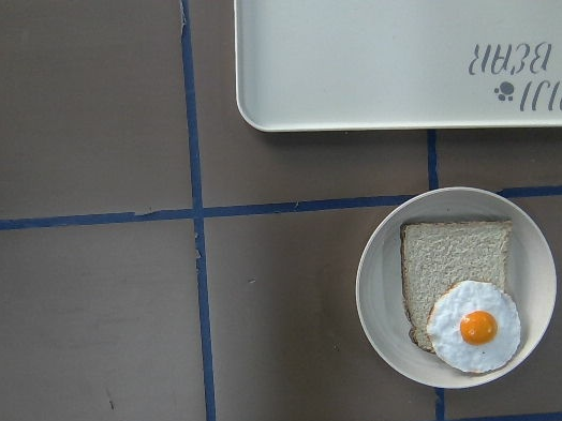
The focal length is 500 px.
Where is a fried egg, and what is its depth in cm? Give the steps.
Location: (473, 324)
Edges: (438, 300), (512, 354)
Apparent size = √((512 − 438)² + (354 − 300)²) = 92 px
Real size ≈ 9.4 cm
Distance from the camera = focal length × real size / apparent size = 500 × 9.4 / 92 = 51.1 cm
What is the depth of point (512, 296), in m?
0.514
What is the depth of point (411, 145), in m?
0.506
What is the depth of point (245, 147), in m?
0.504
